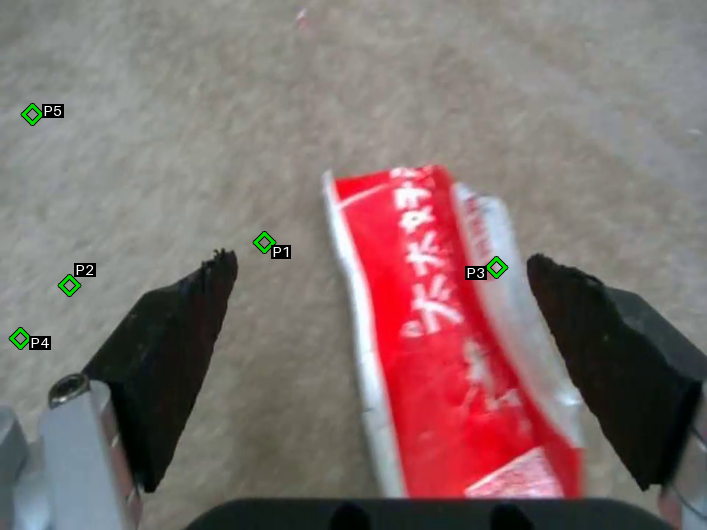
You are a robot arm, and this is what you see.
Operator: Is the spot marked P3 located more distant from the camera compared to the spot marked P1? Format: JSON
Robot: {"result": false}
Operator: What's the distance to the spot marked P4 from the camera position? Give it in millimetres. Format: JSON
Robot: {"result_mm": 163}
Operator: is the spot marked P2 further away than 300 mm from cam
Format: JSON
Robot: {"result": false}
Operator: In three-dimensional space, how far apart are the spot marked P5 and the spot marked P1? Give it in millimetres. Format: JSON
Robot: {"result_mm": 156}
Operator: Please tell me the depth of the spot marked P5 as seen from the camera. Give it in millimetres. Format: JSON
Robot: {"result_mm": 216}
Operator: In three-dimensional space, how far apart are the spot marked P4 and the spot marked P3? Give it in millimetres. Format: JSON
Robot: {"result_mm": 214}
